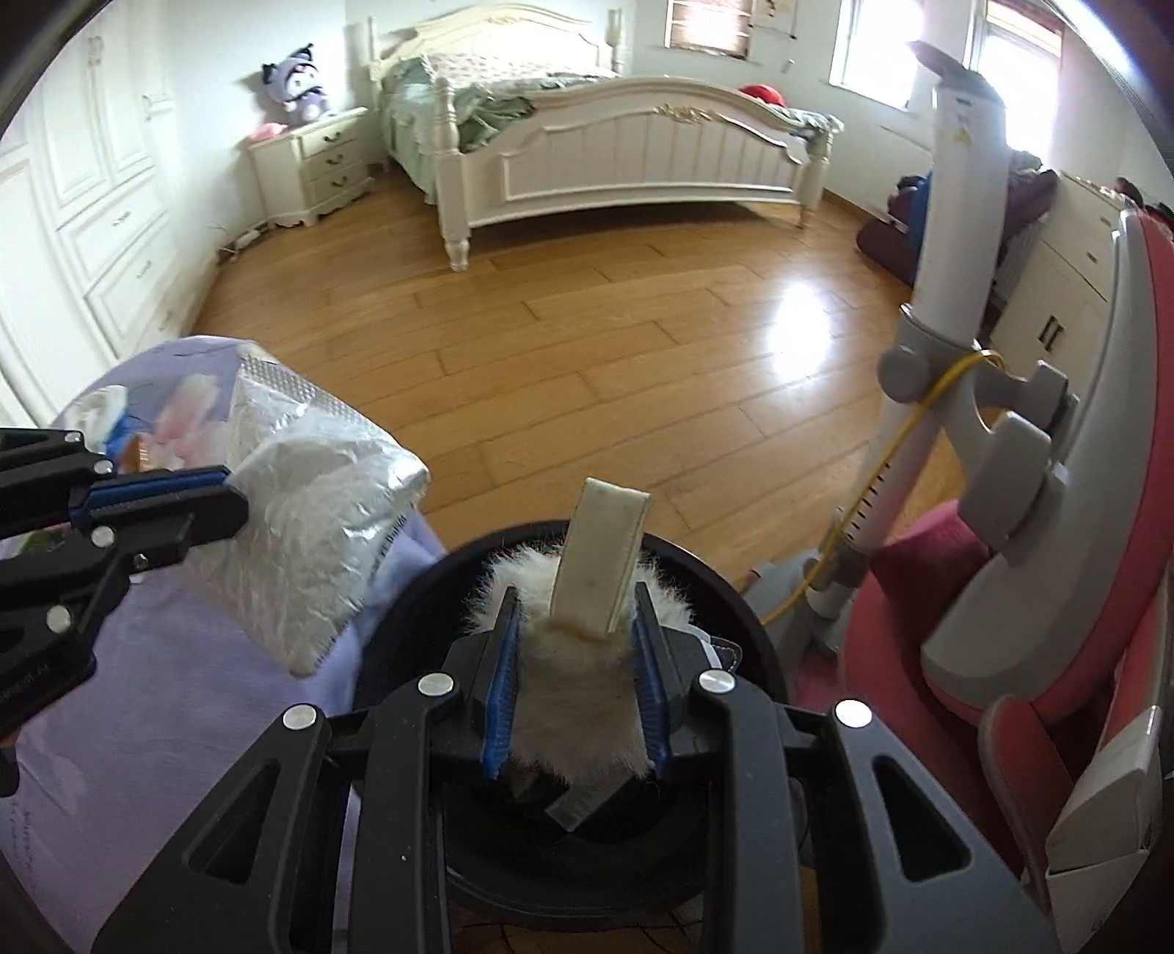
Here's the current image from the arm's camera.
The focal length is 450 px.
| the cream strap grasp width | 0.6 inches |
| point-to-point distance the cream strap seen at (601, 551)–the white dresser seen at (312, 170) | 105.2 inches |
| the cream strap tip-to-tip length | 1.4 inches |
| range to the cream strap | 3.9 inches |
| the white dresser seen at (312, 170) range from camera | 64.1 inches |
